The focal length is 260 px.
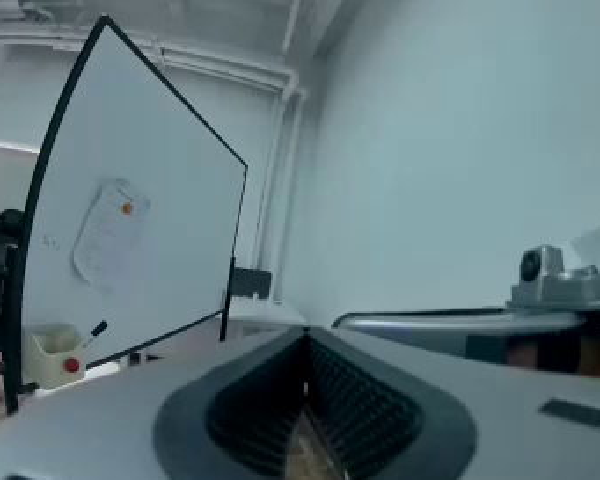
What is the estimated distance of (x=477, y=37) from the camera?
0.782 meters

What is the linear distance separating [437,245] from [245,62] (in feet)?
7.058

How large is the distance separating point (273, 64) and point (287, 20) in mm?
847

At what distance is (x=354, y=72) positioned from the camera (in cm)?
189.7

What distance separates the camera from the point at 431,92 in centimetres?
106.6

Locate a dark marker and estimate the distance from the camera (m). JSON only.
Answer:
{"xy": [97, 331], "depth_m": 0.505}

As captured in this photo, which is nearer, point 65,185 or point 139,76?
point 65,185

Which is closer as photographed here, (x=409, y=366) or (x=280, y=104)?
(x=409, y=366)

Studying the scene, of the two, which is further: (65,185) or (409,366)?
(65,185)

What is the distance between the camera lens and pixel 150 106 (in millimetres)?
677

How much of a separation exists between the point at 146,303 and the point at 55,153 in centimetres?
56.4

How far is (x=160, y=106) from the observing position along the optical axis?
2.371 feet

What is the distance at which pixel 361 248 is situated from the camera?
5.075 ft

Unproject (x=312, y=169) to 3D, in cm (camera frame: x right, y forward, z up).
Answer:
(12.0, 250.3, 68.1)

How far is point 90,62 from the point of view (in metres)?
0.432

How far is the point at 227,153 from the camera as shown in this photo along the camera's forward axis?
127.5cm

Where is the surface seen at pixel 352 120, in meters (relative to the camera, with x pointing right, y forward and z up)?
(0.403, 1.842, 0.895)

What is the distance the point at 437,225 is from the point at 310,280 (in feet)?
4.220
